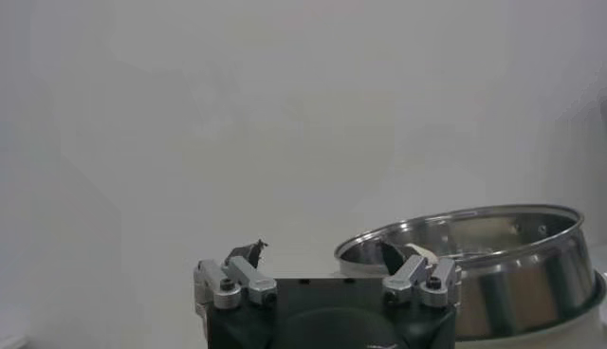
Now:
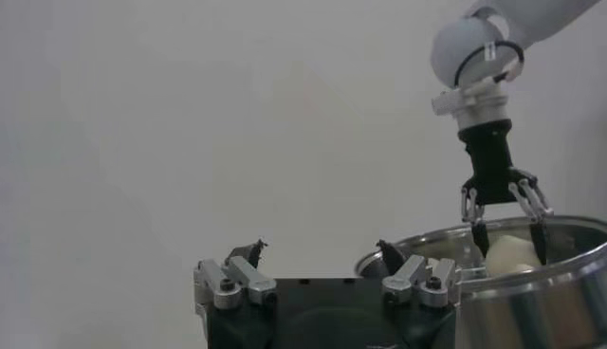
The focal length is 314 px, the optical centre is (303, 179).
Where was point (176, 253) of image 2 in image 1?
[159, 238]
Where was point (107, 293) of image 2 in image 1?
[87, 277]
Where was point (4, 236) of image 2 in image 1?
out of view
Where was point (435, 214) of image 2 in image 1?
[418, 203]
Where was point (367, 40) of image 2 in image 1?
[355, 28]
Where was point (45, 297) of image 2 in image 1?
[23, 281]
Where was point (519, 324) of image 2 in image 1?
[487, 304]
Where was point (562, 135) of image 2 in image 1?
[543, 128]
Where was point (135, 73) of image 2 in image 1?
[117, 53]
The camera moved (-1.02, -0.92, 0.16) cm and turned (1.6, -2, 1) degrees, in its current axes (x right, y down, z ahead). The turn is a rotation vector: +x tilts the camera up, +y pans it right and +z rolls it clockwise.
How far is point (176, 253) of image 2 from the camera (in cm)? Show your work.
In image 1: (159, 238)
Lens distortion: small
Without the rotation = (159, 238) rotated by (-1.6, 2, -1) degrees = (172, 249)
Parallax in x = 172 − 176 = -4 px, too small to triangulate
Estimated depth ≈ 67.1 cm
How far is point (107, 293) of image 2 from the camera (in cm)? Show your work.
In image 1: (87, 277)
Lens distortion: small
Without the rotation = (87, 277) rotated by (-1.6, 2, -1) degrees = (103, 288)
Parallax in y = 288 − 293 = -5 px, too small to triangulate
Estimated depth ≈ 64.9 cm
